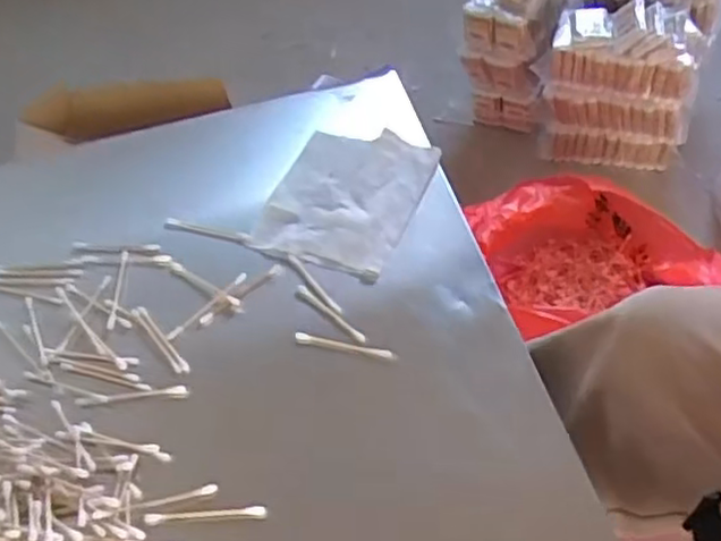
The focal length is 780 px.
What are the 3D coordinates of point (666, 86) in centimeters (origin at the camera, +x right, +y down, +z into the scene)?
(42.6, -25.6, 104.2)

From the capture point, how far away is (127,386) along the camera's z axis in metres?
0.56

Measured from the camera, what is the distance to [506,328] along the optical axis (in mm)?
551

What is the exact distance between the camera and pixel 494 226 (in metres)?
0.91

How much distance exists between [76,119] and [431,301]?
0.83 metres

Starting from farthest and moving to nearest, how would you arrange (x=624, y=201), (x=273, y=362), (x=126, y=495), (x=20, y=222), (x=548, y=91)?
(x=548, y=91), (x=624, y=201), (x=20, y=222), (x=273, y=362), (x=126, y=495)

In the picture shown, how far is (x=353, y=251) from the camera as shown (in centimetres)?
61.5

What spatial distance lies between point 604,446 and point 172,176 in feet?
1.46

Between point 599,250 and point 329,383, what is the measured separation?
2.144ft

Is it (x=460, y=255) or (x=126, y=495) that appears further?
(x=460, y=255)

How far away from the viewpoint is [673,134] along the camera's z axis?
1.09 metres

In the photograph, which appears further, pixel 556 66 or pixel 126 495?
pixel 556 66

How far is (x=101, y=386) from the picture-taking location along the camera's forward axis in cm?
56.7

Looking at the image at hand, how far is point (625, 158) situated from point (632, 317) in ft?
2.39

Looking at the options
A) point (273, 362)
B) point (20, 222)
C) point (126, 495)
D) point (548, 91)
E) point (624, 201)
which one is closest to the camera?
point (126, 495)

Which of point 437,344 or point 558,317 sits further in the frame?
point 558,317

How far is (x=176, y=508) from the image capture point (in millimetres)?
505

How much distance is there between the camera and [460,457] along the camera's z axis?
51.9 cm

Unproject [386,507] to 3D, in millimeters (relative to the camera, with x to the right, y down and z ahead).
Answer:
(18, 148, 505)

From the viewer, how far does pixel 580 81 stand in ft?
3.58

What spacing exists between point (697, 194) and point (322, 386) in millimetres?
826

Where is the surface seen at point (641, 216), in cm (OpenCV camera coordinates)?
(37.5, -7.2, 101.1)

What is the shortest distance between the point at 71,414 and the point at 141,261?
0.13m
